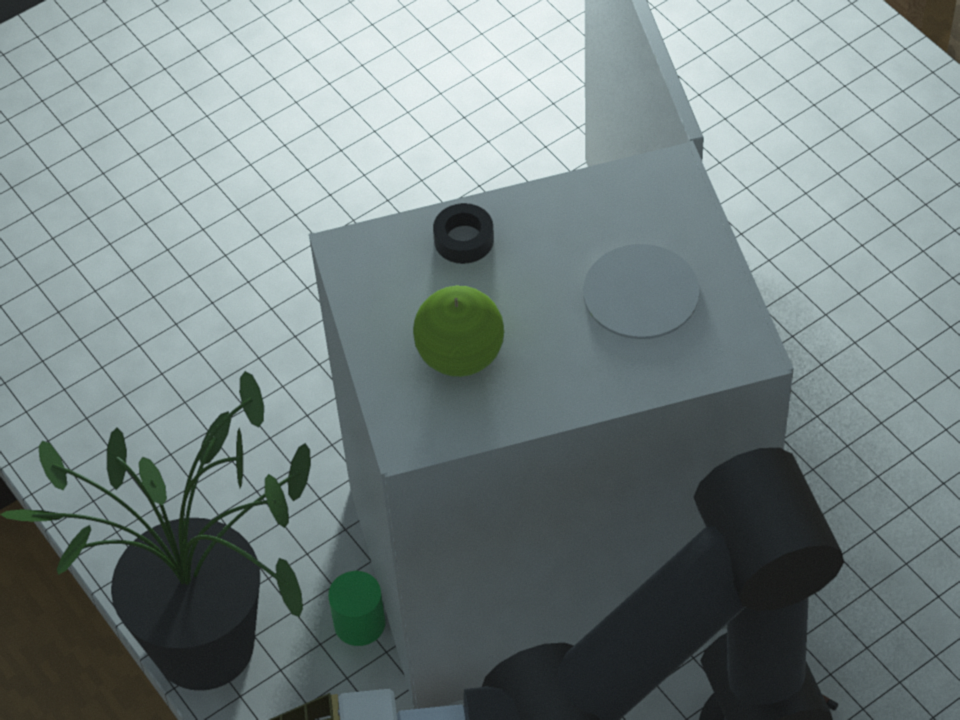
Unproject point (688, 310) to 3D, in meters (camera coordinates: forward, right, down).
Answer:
(1.970, 0.181, -0.043)

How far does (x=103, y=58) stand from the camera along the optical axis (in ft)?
9.07

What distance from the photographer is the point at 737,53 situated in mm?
2729

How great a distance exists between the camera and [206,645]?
7.061ft

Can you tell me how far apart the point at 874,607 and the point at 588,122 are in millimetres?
647

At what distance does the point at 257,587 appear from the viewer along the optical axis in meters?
2.18

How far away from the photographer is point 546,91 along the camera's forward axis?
2706 millimetres

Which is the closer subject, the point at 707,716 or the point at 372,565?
the point at 707,716

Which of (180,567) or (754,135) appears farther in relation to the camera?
(754,135)

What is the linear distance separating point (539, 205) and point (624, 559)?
340mm

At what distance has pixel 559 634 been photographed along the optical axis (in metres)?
2.19

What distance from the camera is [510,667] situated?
1.88 meters

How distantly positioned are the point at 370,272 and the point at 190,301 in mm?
579

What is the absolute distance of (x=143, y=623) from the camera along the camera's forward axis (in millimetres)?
2163

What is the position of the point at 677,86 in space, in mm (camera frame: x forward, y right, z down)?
(2126, 185, -256)

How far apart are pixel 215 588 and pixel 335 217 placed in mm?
579

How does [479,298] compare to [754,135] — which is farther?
[754,135]
